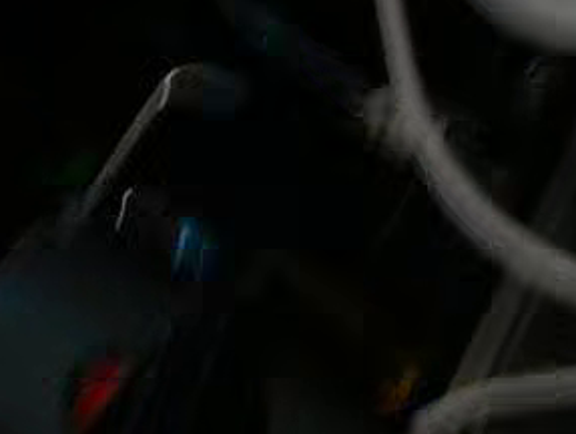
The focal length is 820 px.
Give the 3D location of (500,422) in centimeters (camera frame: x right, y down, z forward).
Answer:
(12.9, 12.5, 49.0)

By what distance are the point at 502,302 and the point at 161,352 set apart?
0.471 m

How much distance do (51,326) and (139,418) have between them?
0.375 metres

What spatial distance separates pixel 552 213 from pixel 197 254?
0.793 ft

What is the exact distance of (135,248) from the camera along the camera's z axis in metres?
0.485

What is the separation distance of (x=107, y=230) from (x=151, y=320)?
2.43 inches

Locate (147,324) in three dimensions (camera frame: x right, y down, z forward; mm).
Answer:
(-72, 56, 454)

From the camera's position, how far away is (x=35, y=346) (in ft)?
1.428

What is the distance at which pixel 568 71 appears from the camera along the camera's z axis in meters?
0.621

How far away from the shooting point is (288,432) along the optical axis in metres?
0.463

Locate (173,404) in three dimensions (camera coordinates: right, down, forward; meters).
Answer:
(-0.010, 0.017, 0.081)

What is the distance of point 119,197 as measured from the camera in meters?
0.510

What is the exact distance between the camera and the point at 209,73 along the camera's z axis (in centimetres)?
42.9

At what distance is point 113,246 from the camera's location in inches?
18.64

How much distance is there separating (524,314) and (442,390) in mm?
72

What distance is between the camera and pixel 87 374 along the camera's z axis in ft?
1.431

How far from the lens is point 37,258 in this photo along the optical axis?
44.6cm
